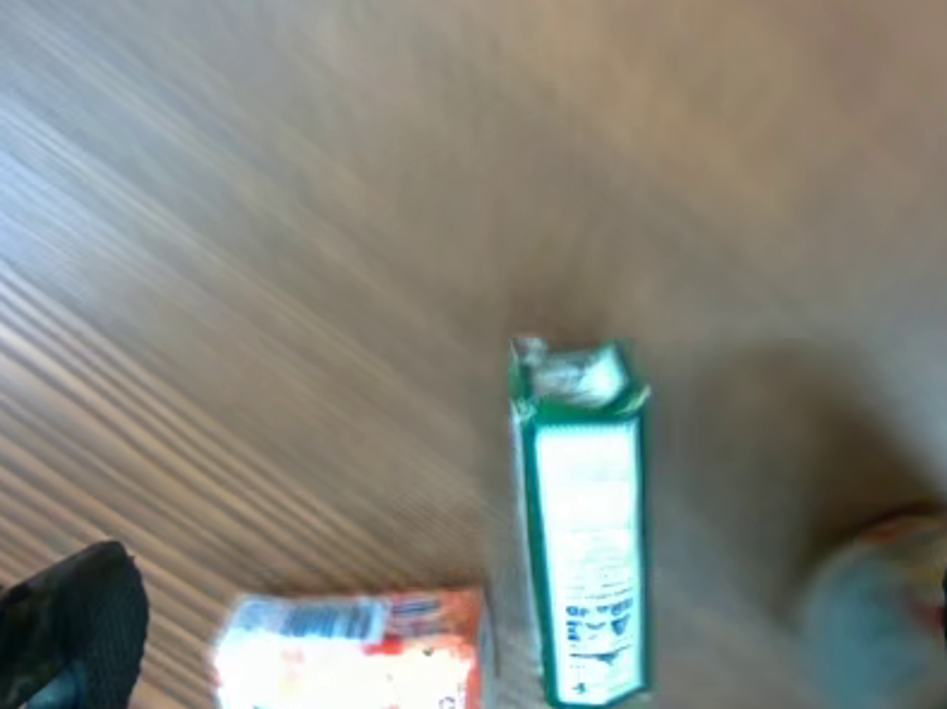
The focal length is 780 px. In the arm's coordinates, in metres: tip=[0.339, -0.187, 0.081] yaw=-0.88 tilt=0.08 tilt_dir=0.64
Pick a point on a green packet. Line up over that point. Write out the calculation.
Green packet: at (576, 389)
Spot straight below the gripper: (546, 313)
Offset right in the image ~ 0.006 m
Offset up in the image ~ -0.007 m
Image right, in the arm's axes = (cos(yaw), sin(yaw)) = (cos(-0.88), sin(-0.88)) = (0.637, -0.771)
Image up, in the arm's axes = (-sin(yaw), cos(yaw)) = (0.771, 0.637)
Move = offset right * image right + offset up * image up = 0.006 * (0.637, -0.771) + (-0.007) * (0.771, 0.637) = (-0.002, -0.009) m
New position = tip + move = (0.339, -0.187) + (-0.002, -0.009) = (0.337, -0.196) m
Distance to move = sqrt((-0.002)**2 + (-0.009)**2) = 0.009 m
Already lined up (within 0.02 m)? 0.009 < 0.02, so yes
